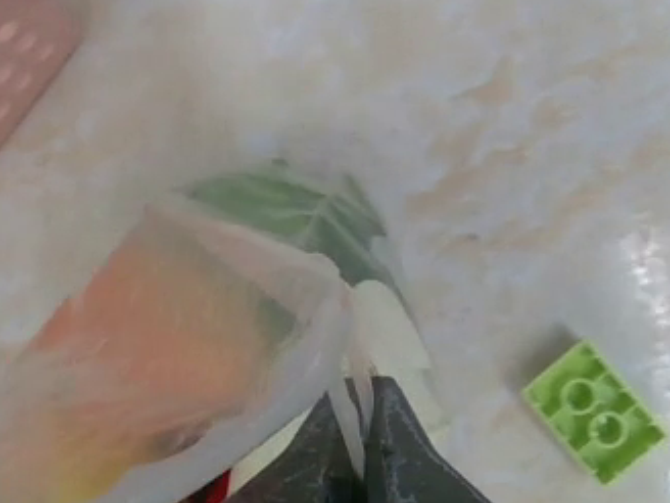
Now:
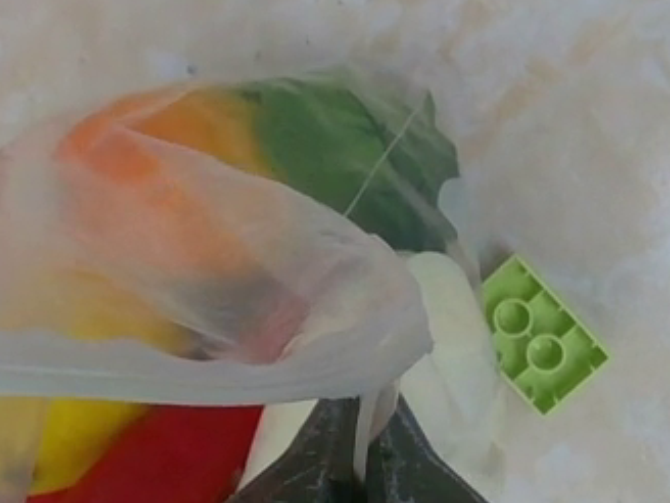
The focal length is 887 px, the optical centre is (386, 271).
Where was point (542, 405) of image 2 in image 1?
[602, 477]
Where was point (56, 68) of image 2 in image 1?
[150, 139]
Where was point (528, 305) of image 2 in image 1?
[592, 385]
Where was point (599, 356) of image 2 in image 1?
[655, 434]
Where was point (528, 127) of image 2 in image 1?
[592, 222]
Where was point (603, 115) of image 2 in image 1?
[660, 216]
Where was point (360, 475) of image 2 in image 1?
on the gripper
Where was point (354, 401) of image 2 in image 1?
on the gripper
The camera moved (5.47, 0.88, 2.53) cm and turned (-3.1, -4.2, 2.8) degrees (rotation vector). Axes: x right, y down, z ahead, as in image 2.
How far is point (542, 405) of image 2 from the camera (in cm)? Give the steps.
In image 1: (602, 477)
Lens distortion: small
With the camera's turn undone = (602, 477) rotated by (3.1, 4.2, -2.8) degrees = (678, 418)
Parallax in x = 678 − 542 = 136 px
Pixels from centre = 678 − 386 = 292 px
Depth = (focal length × move right − pixels from centre × move ahead) / parallax = (887 × 5.47 − 292 × 2.53) / 136 = (4851.89 − 738.76) / 136 = 4113.13 / 136 = 30.2 cm
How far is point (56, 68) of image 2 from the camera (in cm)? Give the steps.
In image 1: (150, 139)
Lens distortion: small
With the camera's turn undone = (150, 139) rotated by (3.1, 4.2, -2.8) degrees = (209, 102)
Parallax in x = 209 − 56 = 153 px
Pixels from centre = 209 − 386 = -177 px
Depth = (focal length × move right − pixels from centre × move ahead) / parallax = (887 × 5.47 − (-177) × 2.53) / 153 = (4851.89 − (-447.81)) / 153 = 5299.7 / 153 = 34.6 cm
